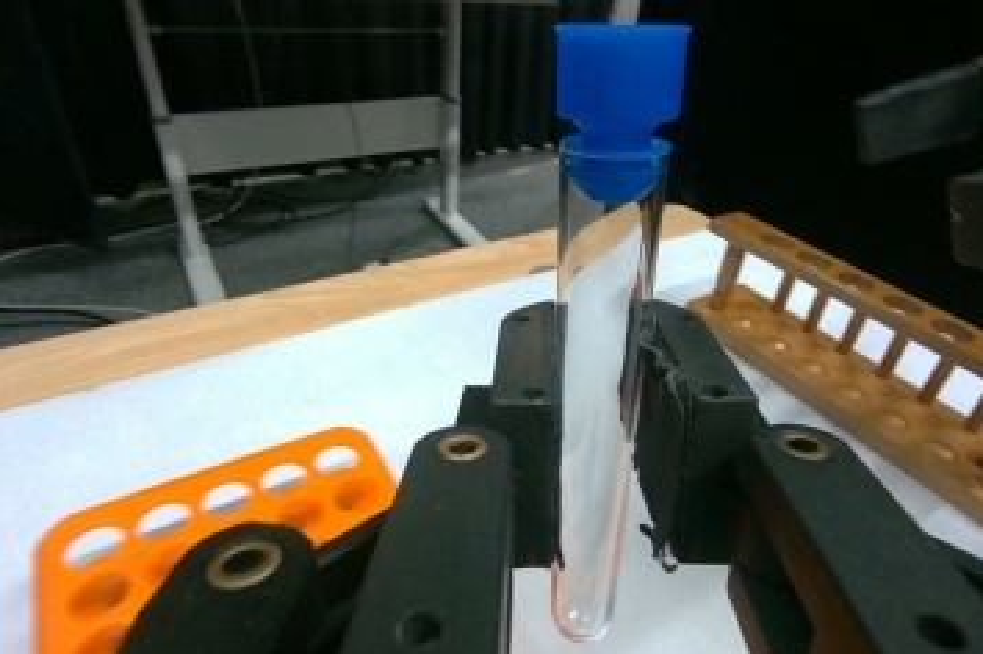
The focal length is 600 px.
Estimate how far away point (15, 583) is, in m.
0.252
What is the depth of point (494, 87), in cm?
234.2
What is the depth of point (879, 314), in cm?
35.0
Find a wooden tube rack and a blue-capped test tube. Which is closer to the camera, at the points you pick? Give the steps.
Wooden tube rack: pixel (973, 464), depth ≈ 35.1 cm
Blue-capped test tube: pixel (618, 62), depth ≈ 6.4 cm
Compare the depths: 6.4 < 35.1
Closer to the camera: blue-capped test tube
